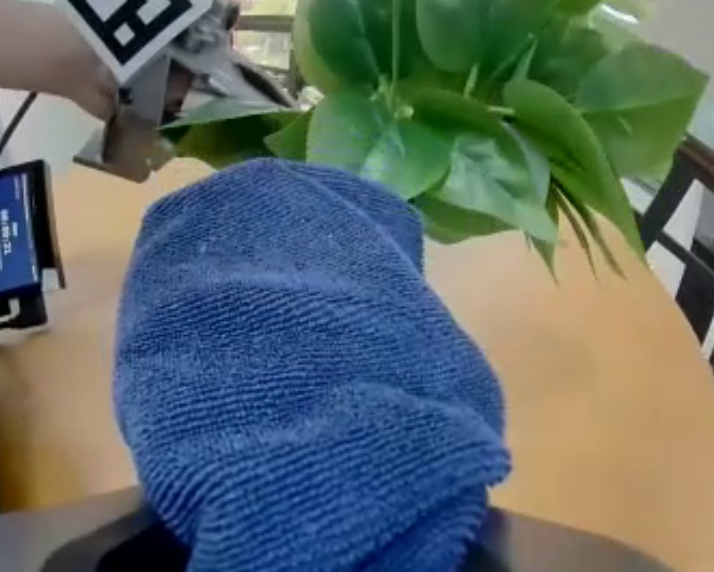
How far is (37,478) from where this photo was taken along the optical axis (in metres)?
0.121

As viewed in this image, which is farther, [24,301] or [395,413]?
[24,301]

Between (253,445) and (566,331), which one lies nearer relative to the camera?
(253,445)

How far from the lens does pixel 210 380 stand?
6.6 cm

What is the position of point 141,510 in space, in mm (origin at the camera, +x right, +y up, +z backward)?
(-49, -54, -56)

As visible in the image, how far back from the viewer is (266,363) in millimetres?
69

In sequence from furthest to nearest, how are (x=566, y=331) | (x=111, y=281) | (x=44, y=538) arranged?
1. (x=566, y=331)
2. (x=111, y=281)
3. (x=44, y=538)

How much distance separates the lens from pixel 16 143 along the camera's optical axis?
1005 millimetres

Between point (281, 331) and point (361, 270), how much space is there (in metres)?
0.027

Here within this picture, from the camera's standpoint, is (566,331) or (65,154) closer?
(566,331)

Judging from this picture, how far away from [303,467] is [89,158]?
261 mm

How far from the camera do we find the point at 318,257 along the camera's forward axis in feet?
0.281

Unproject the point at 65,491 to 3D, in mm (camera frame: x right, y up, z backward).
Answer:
(-170, -124, -124)

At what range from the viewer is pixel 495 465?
0.222ft

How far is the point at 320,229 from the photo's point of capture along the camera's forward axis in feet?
0.294

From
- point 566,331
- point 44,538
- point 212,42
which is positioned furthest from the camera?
point 566,331

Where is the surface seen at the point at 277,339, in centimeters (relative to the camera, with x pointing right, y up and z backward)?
(-1.8, -1.2, -7.2)

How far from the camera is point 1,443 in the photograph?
0.401 ft

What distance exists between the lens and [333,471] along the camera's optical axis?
2.32 inches

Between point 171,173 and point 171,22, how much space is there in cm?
31.4

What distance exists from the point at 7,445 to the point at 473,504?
0.269 m
